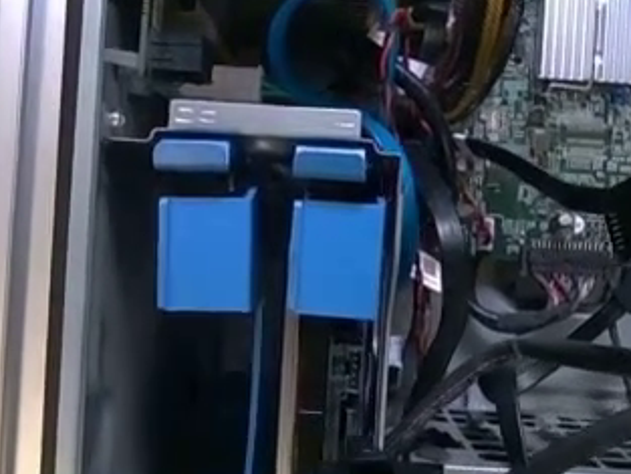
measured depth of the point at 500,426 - 24.2 centimetres.
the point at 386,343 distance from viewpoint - 18.9 centimetres.
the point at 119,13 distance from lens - 18.5 centimetres.
